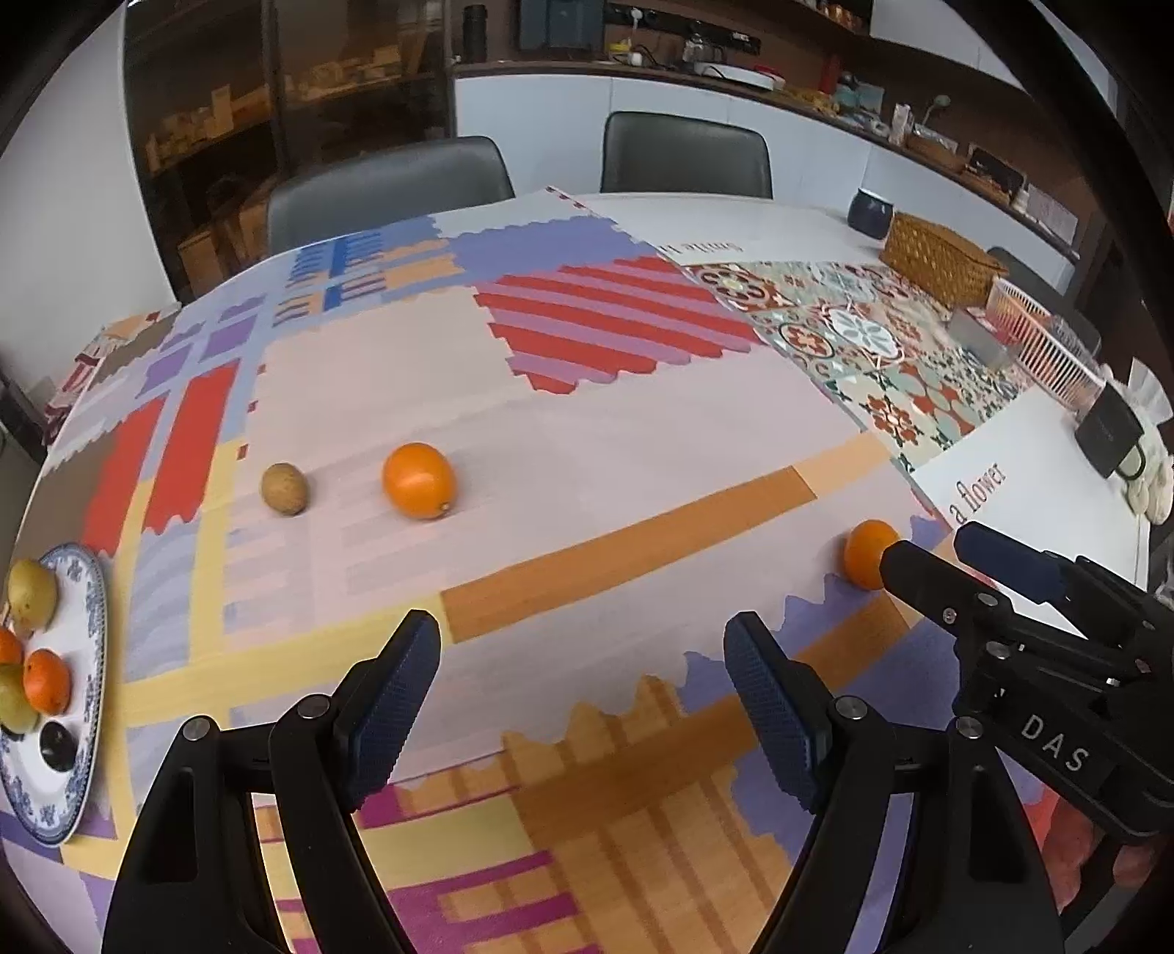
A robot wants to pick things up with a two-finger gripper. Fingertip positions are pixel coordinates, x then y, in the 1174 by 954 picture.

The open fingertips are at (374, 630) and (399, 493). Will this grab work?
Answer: No

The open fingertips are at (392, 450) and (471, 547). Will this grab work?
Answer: Yes

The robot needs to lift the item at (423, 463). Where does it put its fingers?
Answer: [[394, 560], [449, 440]]

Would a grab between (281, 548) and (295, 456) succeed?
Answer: Yes

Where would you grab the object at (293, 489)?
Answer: [[258, 525], [324, 472]]

